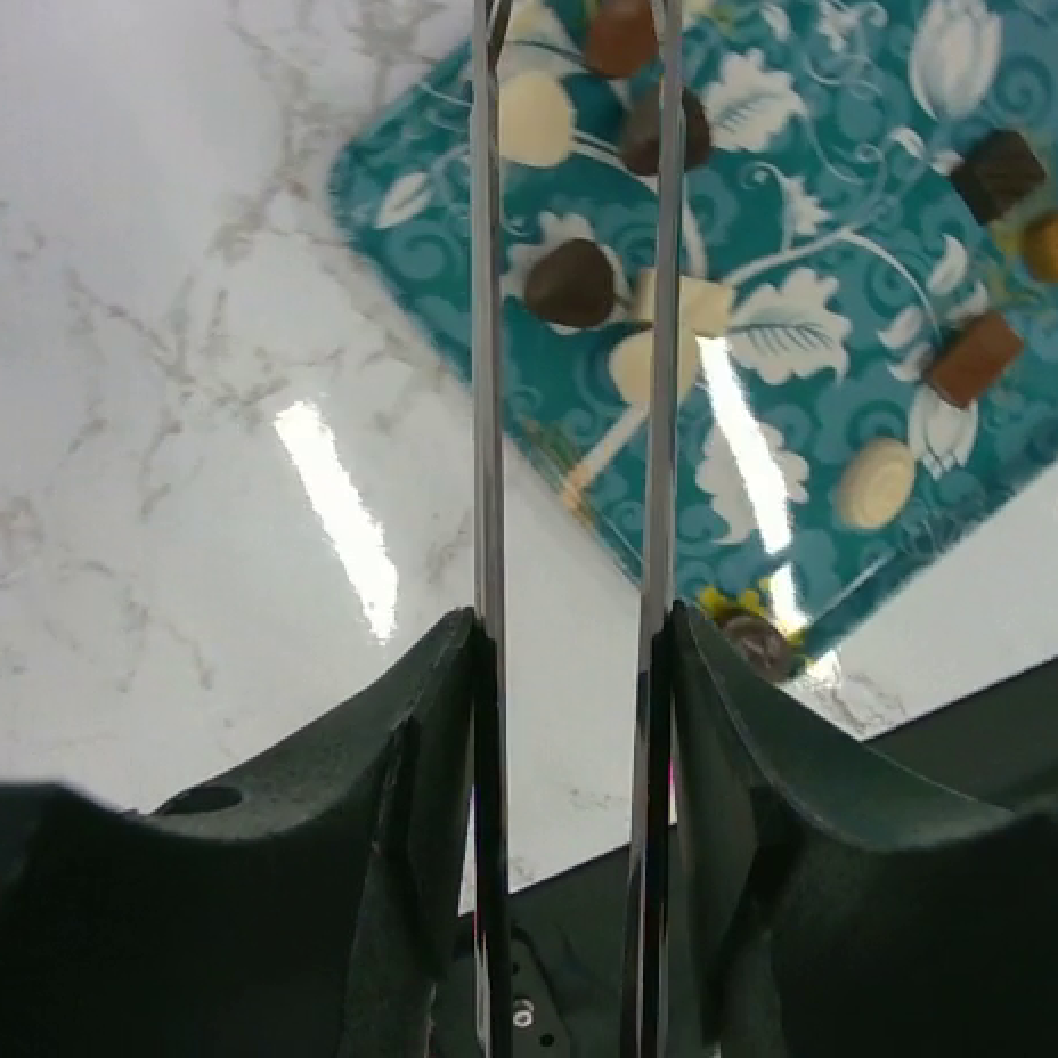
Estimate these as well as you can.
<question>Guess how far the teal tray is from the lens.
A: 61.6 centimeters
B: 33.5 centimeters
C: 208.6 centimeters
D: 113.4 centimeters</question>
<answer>B</answer>
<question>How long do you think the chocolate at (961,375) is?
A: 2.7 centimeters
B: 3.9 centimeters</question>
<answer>B</answer>
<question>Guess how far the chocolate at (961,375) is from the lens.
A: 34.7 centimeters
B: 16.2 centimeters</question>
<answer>A</answer>
